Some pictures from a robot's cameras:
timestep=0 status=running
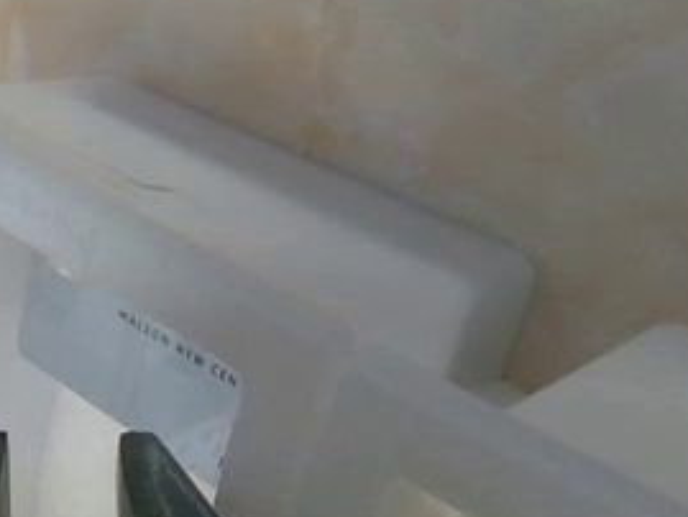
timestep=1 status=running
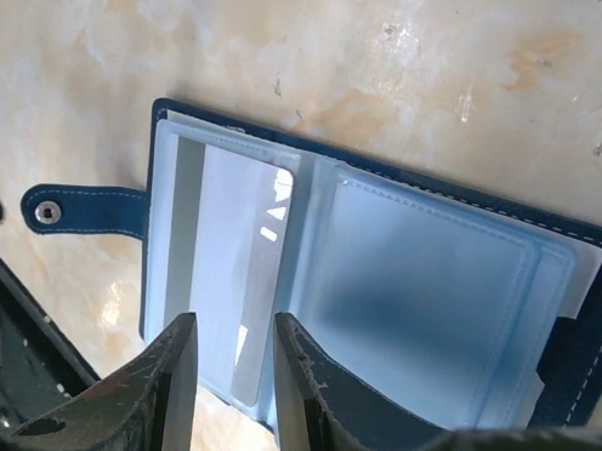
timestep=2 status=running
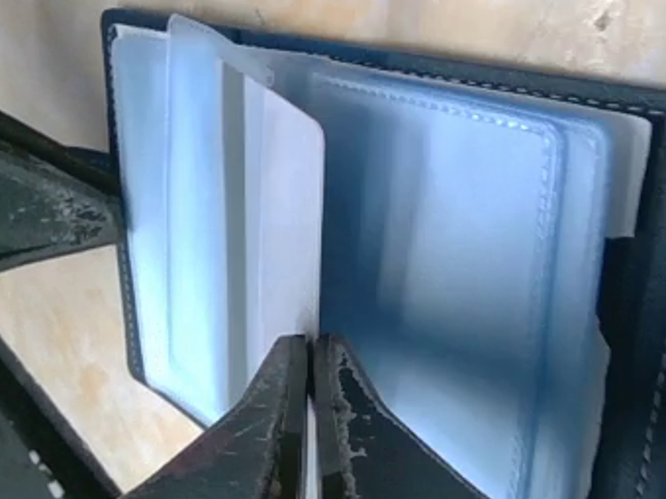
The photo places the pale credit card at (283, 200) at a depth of 6.5in.
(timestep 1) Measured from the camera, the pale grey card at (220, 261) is 7.0in away.
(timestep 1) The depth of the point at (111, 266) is 9.4in.
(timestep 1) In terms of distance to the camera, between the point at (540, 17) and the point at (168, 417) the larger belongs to the point at (540, 17).
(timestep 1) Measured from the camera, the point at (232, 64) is 6.8in away.
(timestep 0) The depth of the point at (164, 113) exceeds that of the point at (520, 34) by 1.2in.
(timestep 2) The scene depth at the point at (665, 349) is 4.7in.
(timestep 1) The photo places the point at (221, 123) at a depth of 6.9in.
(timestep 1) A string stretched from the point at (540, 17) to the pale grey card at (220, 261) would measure 4.5in.
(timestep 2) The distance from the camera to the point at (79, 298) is 10.8in.
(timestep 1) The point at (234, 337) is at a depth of 7.1in.
